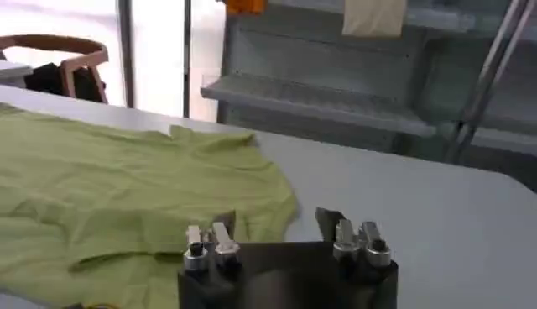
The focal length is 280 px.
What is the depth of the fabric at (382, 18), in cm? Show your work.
Physical size ≈ 19.1 cm
Opposite edges: (344, 18), (404, 18)
Size in pixels = 404 - 344 = 60 px
Depth = focal length × physical size / size in pixels = 280 × 19.1 / 60 = 89.1 cm
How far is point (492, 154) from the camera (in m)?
1.212
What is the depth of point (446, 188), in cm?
43.9
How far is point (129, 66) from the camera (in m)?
1.715
